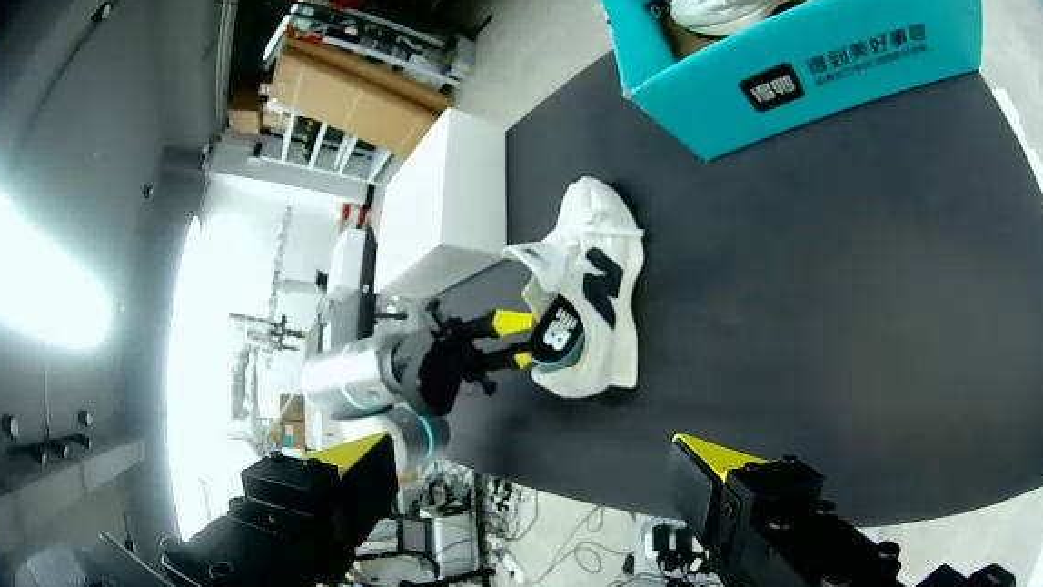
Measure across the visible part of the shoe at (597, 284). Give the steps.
Actual span ≈ 14.3 cm
Endpoints: (525, 302), (638, 275)
Apparent span = √((638 − 525)² + (302 − 275)²) = 116 px
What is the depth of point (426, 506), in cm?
203.3
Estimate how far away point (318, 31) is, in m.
2.285
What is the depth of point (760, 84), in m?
0.263
